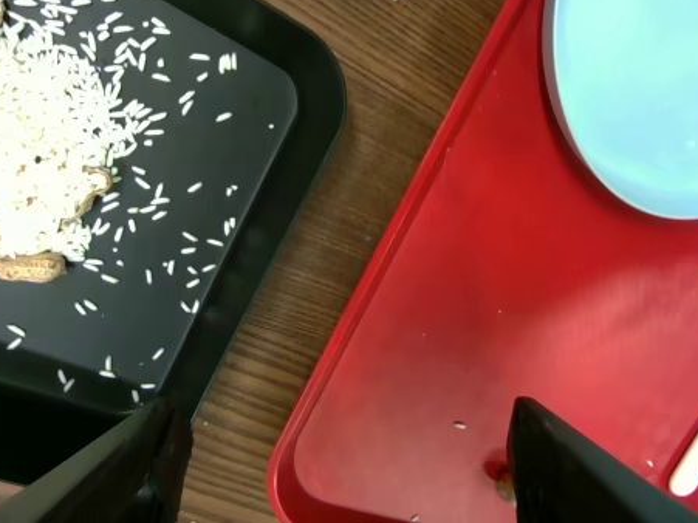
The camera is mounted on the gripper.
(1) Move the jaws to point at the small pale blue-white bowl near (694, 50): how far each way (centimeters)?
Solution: 16.8 centimeters to the right, 5.2 centimeters up.
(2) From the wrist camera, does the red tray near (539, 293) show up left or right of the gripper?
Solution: Right.
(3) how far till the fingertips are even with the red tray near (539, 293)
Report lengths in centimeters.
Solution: 15.2 centimeters.
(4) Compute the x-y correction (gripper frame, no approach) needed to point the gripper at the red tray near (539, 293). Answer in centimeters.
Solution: 9.9 centimeters to the right, 6.4 centimeters down.
